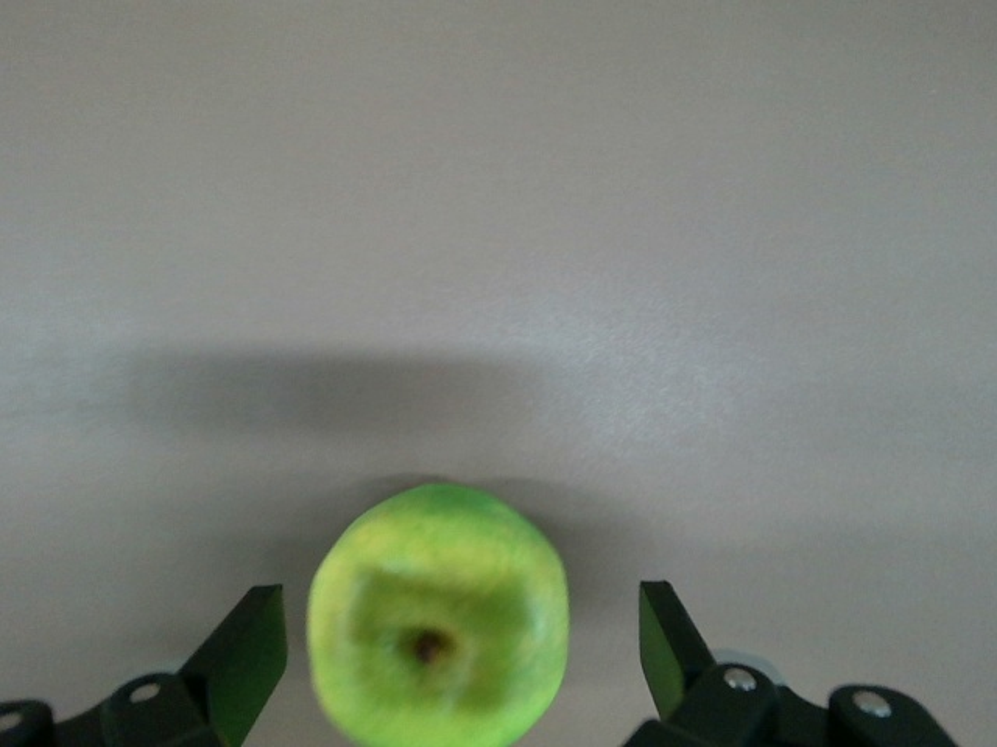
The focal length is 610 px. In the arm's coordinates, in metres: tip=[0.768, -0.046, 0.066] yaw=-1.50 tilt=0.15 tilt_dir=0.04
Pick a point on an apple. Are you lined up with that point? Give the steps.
Apple: at (440, 623)
Spot straight below the gripper: (462, 592)
Error right in the picture ≈ -0.007 m
Error up in the picture ≈ -0.009 m
Picture right, in the arm's axes = (cos(yaw), sin(yaw)) = (cos(-1.50), sin(-1.50)) = (0.071, -0.997)
Picture up, in the arm's axes = (-sin(yaw), cos(yaw)) = (0.997, 0.071)
Move = error right × picture right + error up × picture up = -0.007 × (0.071, -0.997) + (-0.009) × (0.997, 0.071) = (-0.009, 0.006) m
Target = tip + move = (0.768, -0.046) + (-0.009, 0.006) = (0.759, -0.040) m
Length of the move = √((-0.009)² + 0.006²) = 0.011 m
Lined up (within 0.02 m)? 0.011 < 0.02, so yes
